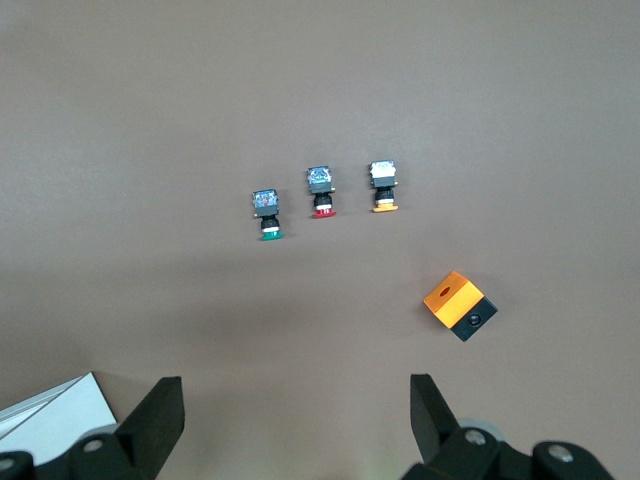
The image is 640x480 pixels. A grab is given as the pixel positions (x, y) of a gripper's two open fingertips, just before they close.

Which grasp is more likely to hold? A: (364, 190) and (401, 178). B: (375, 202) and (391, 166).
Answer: A

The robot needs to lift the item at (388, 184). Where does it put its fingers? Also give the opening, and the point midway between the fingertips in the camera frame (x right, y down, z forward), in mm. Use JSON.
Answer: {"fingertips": [[365, 188], [400, 184]], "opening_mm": 56, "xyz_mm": [96, -87, 614]}

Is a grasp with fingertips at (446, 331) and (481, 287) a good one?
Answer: Yes

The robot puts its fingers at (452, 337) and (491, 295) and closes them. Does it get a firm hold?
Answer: Yes

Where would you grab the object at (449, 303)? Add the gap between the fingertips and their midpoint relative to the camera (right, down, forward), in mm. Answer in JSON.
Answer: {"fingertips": [[439, 324], [479, 287]], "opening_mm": 83, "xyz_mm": [212, 100, 598]}

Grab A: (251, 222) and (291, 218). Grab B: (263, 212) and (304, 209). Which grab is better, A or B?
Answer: A

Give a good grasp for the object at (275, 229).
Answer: [[253, 216], [286, 212]]

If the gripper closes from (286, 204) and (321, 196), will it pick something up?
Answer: No

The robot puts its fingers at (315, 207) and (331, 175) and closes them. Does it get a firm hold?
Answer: No

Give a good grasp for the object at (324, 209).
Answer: [[305, 195], [340, 188]]

